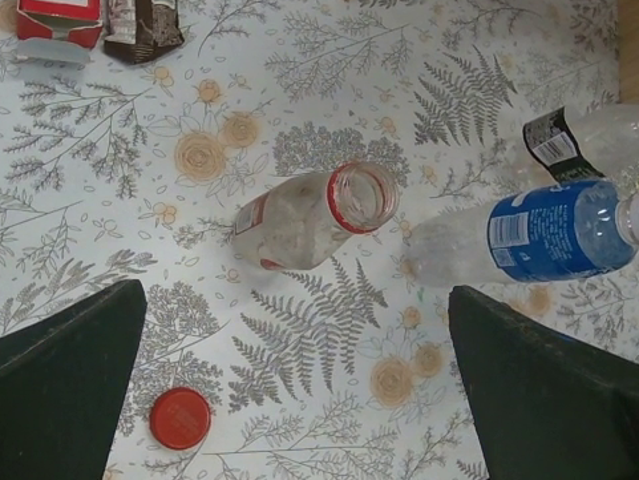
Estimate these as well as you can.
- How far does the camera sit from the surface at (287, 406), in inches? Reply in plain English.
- The surface at (287, 406) lies at roughly 15.4in from the camera.
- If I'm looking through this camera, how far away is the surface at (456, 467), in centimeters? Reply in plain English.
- Looking through the camera, the surface at (456, 467) is about 44.6cm away.
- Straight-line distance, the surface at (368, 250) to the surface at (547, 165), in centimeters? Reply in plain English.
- The estimated distance from the surface at (547, 165) to the surface at (368, 250) is 19.2cm.
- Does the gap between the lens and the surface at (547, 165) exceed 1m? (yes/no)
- no
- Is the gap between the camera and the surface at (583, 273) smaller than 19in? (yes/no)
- yes
